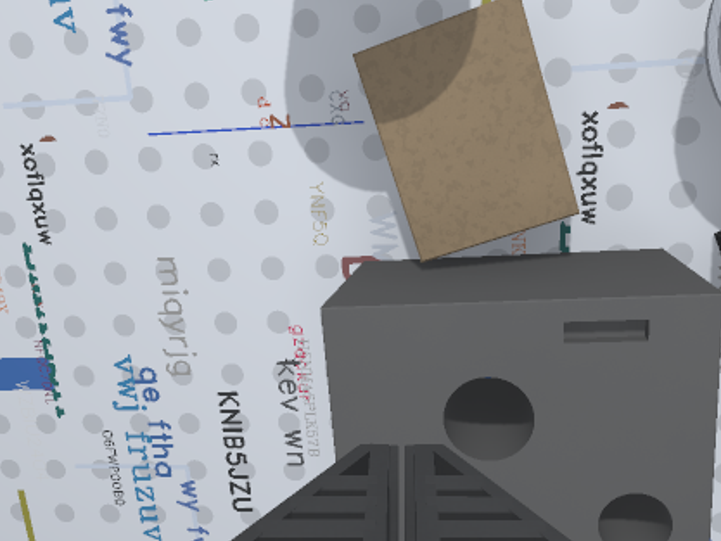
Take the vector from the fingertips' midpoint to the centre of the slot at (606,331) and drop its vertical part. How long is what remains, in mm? 48
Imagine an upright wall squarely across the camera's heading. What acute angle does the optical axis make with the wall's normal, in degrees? 75
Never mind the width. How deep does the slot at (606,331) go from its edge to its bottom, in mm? 5
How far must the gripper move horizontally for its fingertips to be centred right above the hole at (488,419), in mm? 37
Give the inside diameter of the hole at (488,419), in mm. 29
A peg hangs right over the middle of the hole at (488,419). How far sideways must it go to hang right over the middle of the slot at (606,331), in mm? 45
